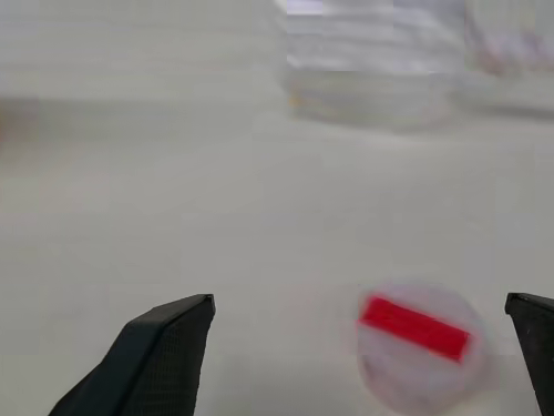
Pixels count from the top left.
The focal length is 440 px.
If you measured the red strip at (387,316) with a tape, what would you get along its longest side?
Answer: Lengthwise, the red strip at (387,316) comes in at around 0.036 m.
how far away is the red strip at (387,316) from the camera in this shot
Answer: In camera coordinates, the red strip at (387,316) has a depth of 0.156 m.
